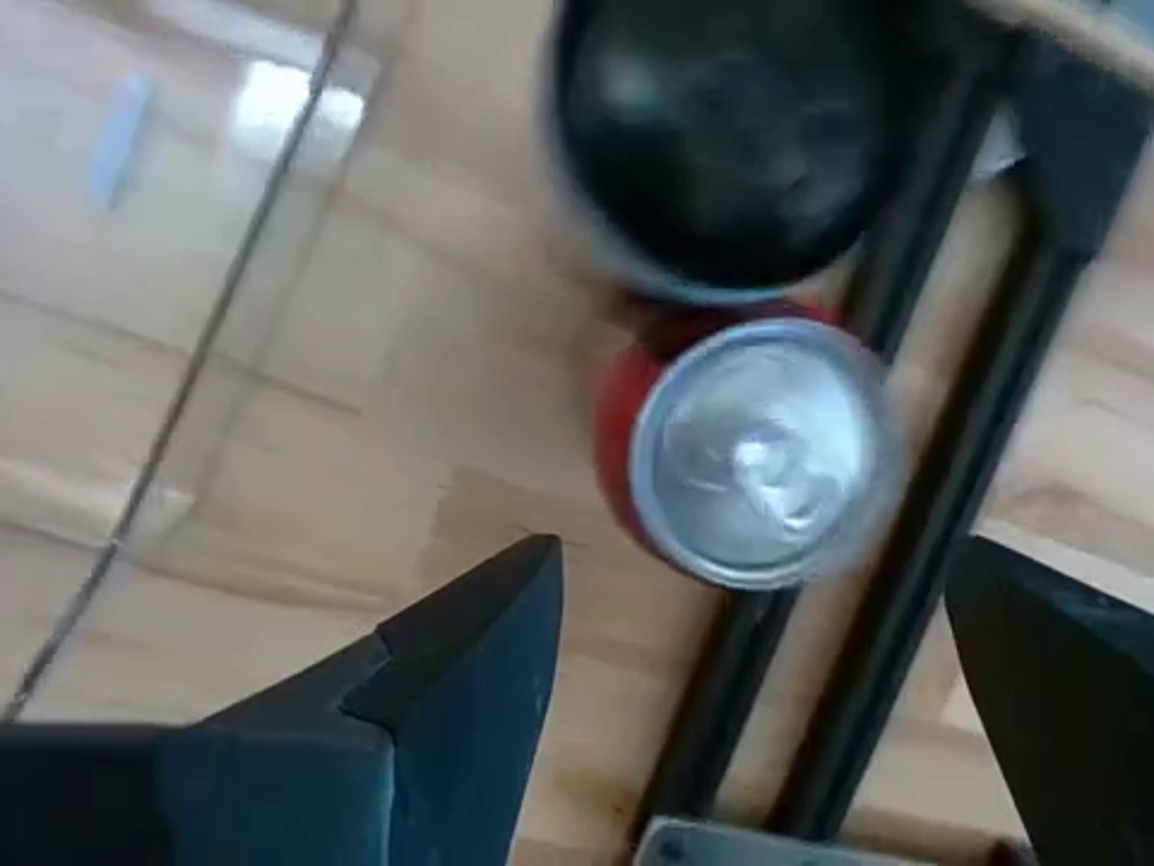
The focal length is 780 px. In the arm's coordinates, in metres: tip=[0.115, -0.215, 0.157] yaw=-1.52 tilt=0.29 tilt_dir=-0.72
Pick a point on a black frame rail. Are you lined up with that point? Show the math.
Black frame rail: pixel (919, 489)
Going straight down, the gripper lands at: (616, 418)
Offset right in the picture: about 0.112 m
Offset up in the picture: about -0.029 m
Picture right, in the arm's axes = (cos(yaw), sin(yaw)) = (cos(-1.52), sin(-1.52)) = (0.051, -0.999)
Picture up, in the arm's axes = (-sin(yaw), cos(yaw)) = (0.999, 0.051)
Move = offset right * picture right + offset up * picture up = 0.112 * (0.051, -0.999) + (-0.029) * (0.999, 0.051) = (-0.023, -0.113) m
Target = tip + move = (0.115, -0.215) + (-0.023, -0.113) = (0.092, -0.328) m
Distance to move = sqrt((-0.023)^2 + (-0.113)^2) = 0.115 m
Lined up (within 0.02 m)? 0.115 >= 0.02, so no
